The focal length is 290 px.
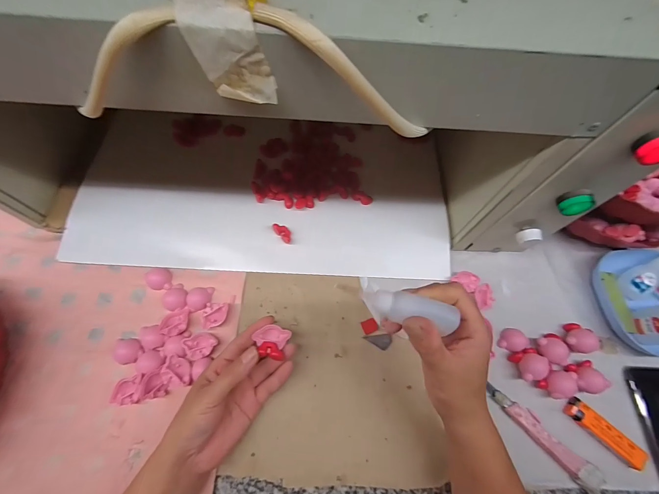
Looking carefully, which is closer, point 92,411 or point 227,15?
point 227,15

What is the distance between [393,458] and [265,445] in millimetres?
138

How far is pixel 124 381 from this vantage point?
12.61 inches

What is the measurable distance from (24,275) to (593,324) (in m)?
0.73

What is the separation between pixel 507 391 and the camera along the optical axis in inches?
13.87

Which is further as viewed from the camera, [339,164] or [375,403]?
[339,164]

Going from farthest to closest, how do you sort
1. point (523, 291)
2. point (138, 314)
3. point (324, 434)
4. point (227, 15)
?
point (523, 291) > point (138, 314) > point (324, 434) > point (227, 15)

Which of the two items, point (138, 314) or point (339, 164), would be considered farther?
point (339, 164)

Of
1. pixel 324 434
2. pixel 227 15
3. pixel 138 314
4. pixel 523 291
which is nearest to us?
pixel 227 15

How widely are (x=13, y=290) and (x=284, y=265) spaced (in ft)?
1.11

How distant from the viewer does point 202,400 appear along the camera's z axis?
274 millimetres

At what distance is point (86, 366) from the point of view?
1.130ft

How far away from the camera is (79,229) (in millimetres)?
384

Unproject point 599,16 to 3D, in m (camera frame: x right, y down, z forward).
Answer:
(0.167, -0.143, 0.182)

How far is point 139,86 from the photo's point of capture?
19.5 centimetres

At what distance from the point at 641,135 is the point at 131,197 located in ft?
1.78

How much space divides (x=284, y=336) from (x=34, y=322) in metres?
0.30

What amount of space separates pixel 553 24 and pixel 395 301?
19.9 centimetres

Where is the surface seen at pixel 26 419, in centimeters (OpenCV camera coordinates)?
(-32.9, 18.7, 31.9)

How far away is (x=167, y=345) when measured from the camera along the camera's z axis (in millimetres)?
343

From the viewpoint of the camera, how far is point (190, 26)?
0.16 meters

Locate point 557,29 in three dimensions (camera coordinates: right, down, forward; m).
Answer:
(0.136, -0.130, 0.175)

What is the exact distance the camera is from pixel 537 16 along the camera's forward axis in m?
0.18
